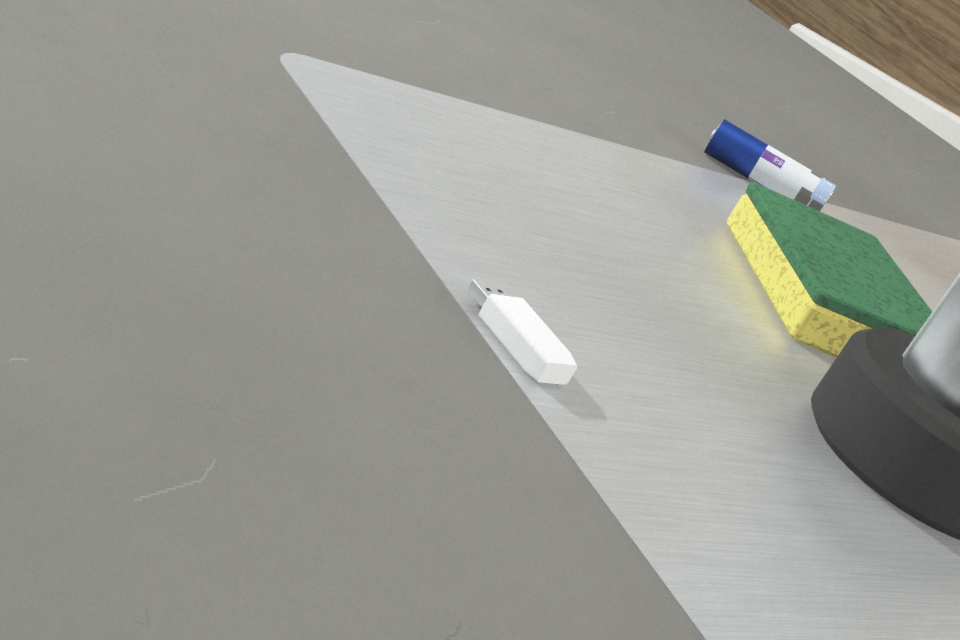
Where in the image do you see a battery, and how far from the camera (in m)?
(767, 166), 0.804 m

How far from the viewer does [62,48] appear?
53.0cm

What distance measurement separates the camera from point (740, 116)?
3.085 ft

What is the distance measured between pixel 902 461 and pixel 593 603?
0.18 m

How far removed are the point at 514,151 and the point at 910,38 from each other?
344.0 cm

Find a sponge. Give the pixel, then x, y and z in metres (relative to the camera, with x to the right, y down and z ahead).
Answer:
(822, 272), at (0.146, -0.020, 0.642)

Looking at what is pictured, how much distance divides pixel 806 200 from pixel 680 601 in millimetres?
437

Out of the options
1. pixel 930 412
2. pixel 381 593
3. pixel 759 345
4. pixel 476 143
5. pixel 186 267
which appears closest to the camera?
pixel 381 593

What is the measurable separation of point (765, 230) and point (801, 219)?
0.085ft

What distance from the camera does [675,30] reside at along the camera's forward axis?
1076mm

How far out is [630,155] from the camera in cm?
74.9

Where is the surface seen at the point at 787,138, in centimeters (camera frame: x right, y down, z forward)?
(19.4, -11.5, 95.0)

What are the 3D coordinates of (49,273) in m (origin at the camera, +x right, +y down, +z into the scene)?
(-0.114, -0.012, 0.398)

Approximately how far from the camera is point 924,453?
0.52 m

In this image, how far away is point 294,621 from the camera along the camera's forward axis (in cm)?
32.4

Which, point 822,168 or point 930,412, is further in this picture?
point 822,168

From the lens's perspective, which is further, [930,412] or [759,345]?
[759,345]

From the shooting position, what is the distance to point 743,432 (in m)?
0.52

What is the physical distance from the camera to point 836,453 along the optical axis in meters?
0.54
